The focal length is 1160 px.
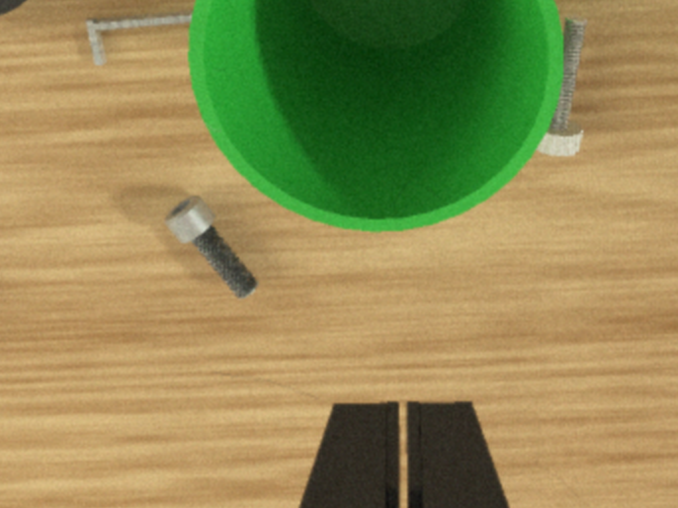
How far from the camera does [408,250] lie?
0.340m

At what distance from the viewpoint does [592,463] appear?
0.372 m

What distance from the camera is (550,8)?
0.719 ft

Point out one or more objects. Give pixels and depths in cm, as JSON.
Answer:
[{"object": "hex key", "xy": [125, 24], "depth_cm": 31.0}, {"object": "cup", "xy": [376, 50], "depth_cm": 30.5}, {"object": "bolt", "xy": [562, 125], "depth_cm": 30.8}]

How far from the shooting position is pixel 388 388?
36.4cm

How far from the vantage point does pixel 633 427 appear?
365mm
